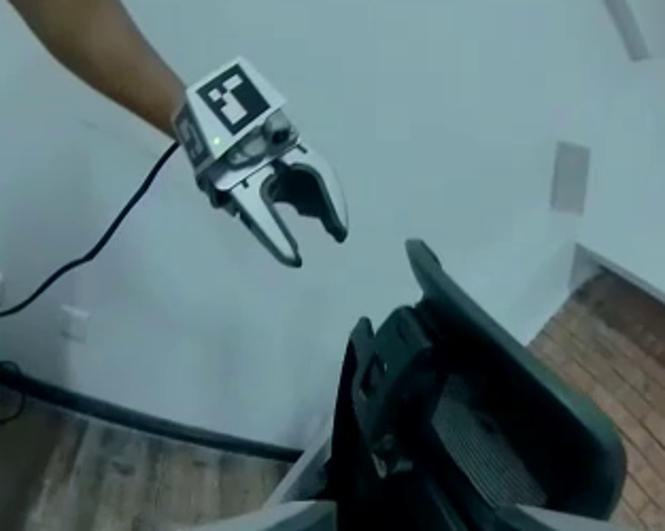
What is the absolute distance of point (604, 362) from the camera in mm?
780

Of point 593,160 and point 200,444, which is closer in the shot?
point 593,160

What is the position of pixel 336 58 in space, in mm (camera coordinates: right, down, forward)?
(-9, -525, 793)

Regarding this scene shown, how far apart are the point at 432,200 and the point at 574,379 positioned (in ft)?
2.56

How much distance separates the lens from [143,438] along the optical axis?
42.91 inches

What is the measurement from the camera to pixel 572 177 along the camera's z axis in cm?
91.2

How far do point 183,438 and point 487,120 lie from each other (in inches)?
61.72

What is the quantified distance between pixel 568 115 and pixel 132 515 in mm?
1984

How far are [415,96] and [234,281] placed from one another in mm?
731

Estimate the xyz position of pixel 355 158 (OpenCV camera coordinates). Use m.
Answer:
(0.057, -0.296, 0.901)

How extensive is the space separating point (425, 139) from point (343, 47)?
329mm

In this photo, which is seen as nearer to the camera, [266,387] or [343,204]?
[343,204]

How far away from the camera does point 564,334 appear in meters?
0.96

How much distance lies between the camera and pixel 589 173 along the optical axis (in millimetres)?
841

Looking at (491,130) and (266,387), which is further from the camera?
(266,387)

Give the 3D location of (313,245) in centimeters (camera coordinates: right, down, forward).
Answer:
(-5.7, -6.0, 98.6)

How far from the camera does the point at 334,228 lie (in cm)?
37.5

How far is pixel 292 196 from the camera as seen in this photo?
397 millimetres

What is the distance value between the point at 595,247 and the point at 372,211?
0.76 m

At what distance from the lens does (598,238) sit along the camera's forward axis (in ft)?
2.87

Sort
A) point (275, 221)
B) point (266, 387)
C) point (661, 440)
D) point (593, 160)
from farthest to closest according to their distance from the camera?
point (266, 387) → point (593, 160) → point (661, 440) → point (275, 221)

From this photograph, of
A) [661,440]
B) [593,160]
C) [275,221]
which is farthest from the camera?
[593,160]

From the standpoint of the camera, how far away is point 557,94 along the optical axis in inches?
34.88
